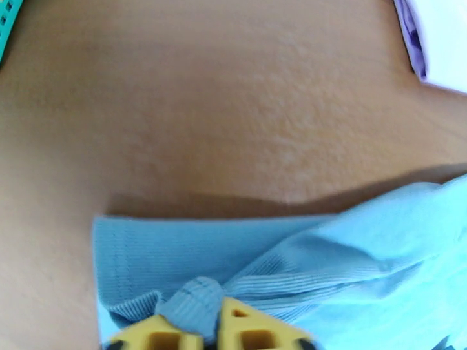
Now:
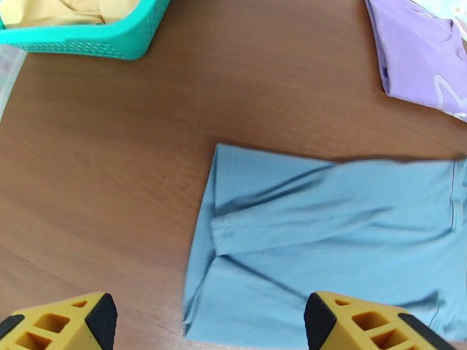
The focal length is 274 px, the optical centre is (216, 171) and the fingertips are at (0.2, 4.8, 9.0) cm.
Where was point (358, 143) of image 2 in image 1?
[376, 174]
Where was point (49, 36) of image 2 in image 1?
out of view
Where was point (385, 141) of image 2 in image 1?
[418, 159]
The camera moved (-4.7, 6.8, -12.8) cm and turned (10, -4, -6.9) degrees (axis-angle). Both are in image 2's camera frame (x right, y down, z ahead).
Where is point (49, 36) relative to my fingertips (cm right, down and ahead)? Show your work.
In image 1: out of view, so can't triangulate
Depth by eye ≈ 16.6 cm
Right of the camera ≈ -13.5 cm
Down from the camera ≈ -10.9 cm
Offset = (right, down, depth) − fingertips = (-13.5, -10.9, 16.6) − (0.2, 4.8, 9.0) = (-13.7, -15.7, 7.6) cm
Is that point where the fingertips would close? no
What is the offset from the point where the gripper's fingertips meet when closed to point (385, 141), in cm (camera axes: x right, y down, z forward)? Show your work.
In image 1: (418, 159)
Lens distortion: too large to triangulate
Depth by eye ≈ 26.1 cm
Right of the camera ≈ 19.3 cm
Down from the camera ≈ -3.4 cm
Offset = (right, down, depth) − fingertips = (19.3, -3.4, 26.1) − (0.2, 4.8, 9.0) = (19.1, -8.2, 17.1) cm
Is that point where the fingertips would close? no
